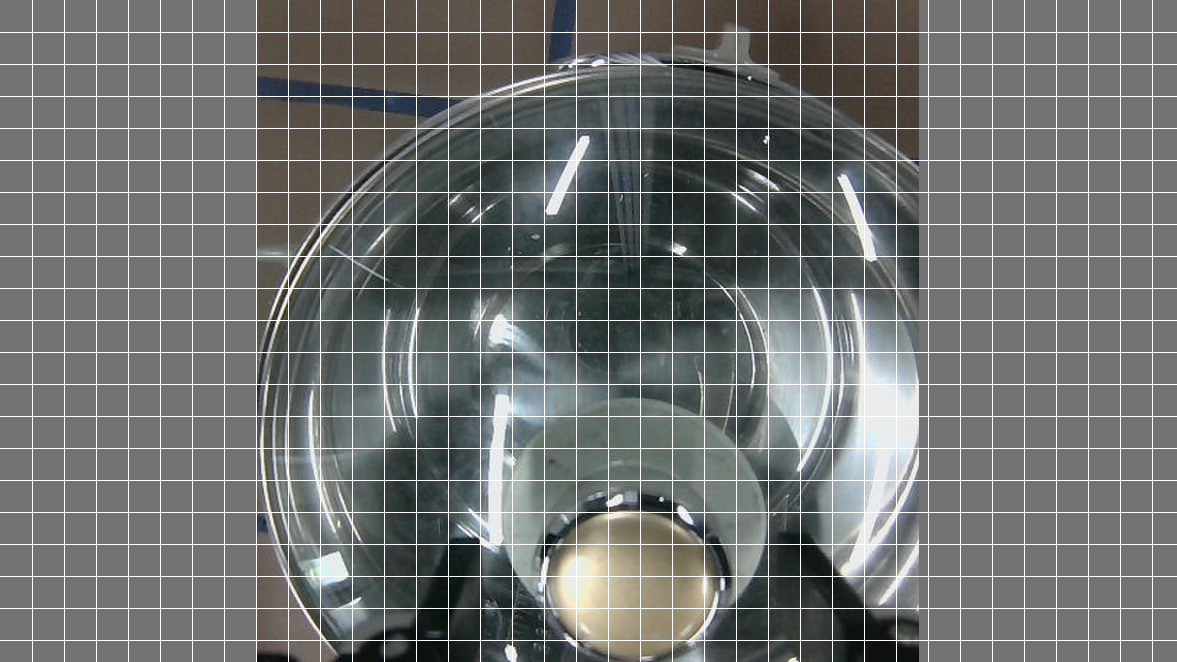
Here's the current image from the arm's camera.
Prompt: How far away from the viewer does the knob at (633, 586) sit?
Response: 14.3 cm

